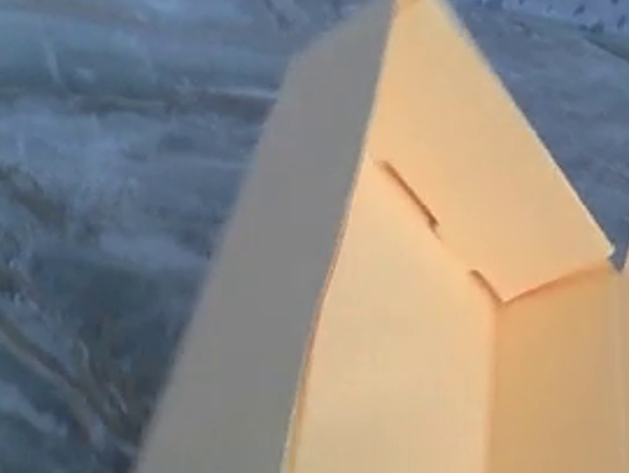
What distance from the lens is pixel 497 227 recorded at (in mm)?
253

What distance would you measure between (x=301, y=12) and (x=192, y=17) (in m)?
0.070

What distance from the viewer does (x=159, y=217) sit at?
329 millimetres

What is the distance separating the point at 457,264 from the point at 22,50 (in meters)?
0.191

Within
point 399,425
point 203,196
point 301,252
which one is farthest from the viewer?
point 203,196

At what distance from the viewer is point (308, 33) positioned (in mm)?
461

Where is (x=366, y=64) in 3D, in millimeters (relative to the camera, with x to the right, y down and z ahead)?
(12, -36, 198)

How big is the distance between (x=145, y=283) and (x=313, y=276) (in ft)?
0.540

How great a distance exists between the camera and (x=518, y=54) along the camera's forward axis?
56.1 centimetres

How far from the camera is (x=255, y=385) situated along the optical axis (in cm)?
13.9

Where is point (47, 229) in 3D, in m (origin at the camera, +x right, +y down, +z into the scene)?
(-0.082, -0.002, 0.303)

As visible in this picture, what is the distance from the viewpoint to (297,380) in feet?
0.435

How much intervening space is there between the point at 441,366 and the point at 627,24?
56.7 centimetres

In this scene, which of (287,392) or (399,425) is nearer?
(287,392)

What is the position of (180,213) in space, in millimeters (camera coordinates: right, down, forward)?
(-46, -8, 334)

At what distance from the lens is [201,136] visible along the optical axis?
1.211 feet

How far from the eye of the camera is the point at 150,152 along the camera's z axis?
1.145 feet

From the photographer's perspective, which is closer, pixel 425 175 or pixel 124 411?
pixel 425 175

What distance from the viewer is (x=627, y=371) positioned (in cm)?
22.4

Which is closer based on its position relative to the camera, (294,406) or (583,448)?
(294,406)

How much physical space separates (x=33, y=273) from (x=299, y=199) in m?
0.141

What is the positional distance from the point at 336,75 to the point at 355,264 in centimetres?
4.4

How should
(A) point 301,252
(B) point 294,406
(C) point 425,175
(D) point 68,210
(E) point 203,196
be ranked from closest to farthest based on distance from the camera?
1. (B) point 294,406
2. (A) point 301,252
3. (C) point 425,175
4. (D) point 68,210
5. (E) point 203,196
